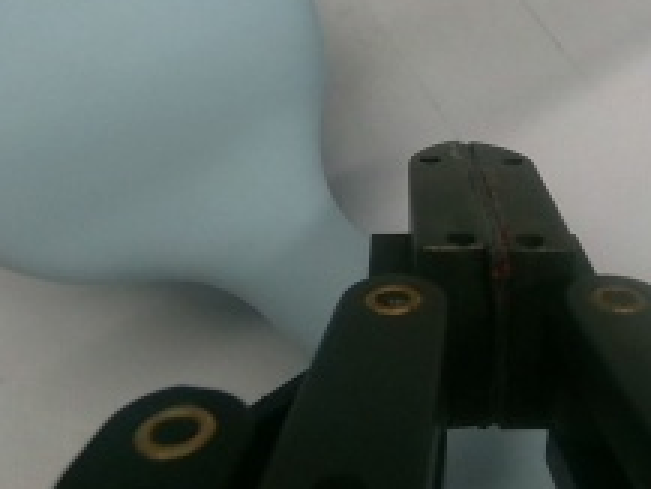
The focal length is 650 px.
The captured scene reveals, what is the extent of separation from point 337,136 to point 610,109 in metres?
0.059

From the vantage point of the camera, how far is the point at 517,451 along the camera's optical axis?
11.1cm

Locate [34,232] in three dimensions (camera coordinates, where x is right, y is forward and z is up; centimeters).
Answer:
(-4.7, 11.6, 0.2)

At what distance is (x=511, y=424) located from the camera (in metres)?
0.086

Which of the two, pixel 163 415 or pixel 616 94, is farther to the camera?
pixel 616 94

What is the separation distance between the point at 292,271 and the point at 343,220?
0.012 metres

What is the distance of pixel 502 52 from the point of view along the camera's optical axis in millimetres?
138

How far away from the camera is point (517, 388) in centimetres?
8.5

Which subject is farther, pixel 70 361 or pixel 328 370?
pixel 70 361

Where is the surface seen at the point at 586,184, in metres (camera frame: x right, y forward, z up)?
(0.055, 0.130, 0.013)

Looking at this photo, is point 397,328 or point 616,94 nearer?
point 397,328

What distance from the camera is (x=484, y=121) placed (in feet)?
0.445

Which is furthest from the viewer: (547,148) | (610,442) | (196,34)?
(547,148)

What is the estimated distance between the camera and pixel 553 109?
134mm

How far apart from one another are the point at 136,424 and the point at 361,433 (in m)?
0.022

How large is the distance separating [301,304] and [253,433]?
43 millimetres

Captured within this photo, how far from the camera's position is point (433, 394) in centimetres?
6.3

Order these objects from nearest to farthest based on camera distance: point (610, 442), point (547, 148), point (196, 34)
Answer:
point (610, 442)
point (196, 34)
point (547, 148)

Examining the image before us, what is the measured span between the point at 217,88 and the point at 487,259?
0.053 meters

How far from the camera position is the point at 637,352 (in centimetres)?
6.5

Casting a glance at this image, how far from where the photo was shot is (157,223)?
0.116 meters

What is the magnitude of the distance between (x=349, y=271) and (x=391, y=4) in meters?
0.070

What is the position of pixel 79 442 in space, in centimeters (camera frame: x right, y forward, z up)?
(-4.7, 13.5, -3.8)
